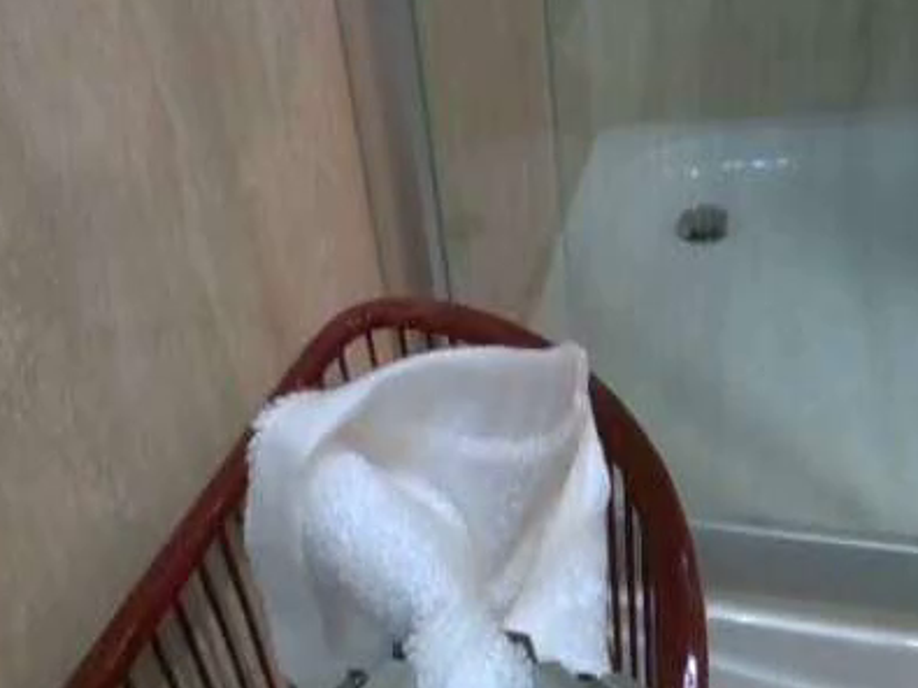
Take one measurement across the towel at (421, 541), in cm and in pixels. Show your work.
True span ≈ 9.8 cm
Edges: (247, 541), (605, 541)
Span in pixels = 605 − 247 = 358 px
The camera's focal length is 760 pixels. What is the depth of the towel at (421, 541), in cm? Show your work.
Distance = focal length × true span ÷ span in pixels = 760 × 9.8 ÷ 358 = 20.8 cm
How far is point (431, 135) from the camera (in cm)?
51.9
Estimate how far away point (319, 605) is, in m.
0.188
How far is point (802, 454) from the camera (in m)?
0.545
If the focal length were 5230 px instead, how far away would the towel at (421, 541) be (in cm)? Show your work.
Distance = focal length × true span ÷ span in pixels = 5230 × 9.8 ÷ 358 = 143.2 cm
